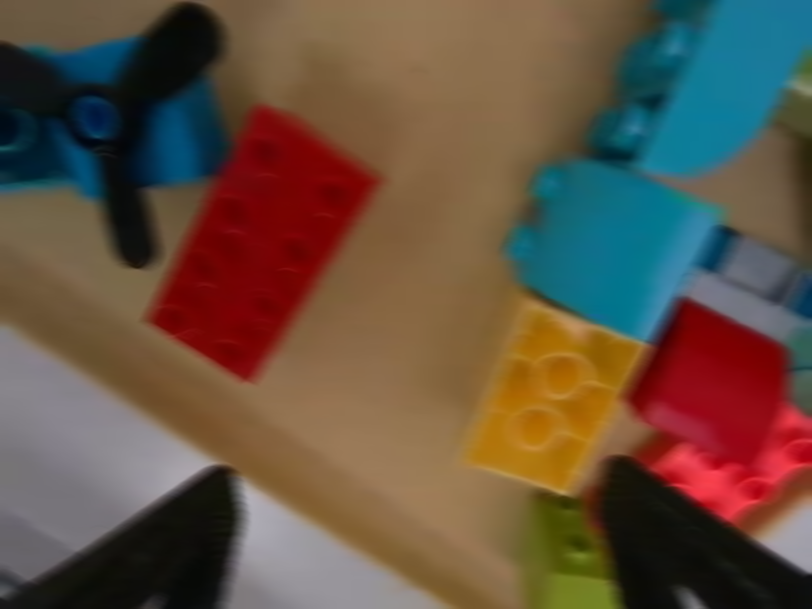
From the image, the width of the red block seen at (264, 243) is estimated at 3 cm.
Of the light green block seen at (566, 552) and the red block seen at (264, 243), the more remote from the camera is the light green block.
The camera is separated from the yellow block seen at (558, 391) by 13 cm.
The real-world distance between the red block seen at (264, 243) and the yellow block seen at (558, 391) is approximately 8 cm.
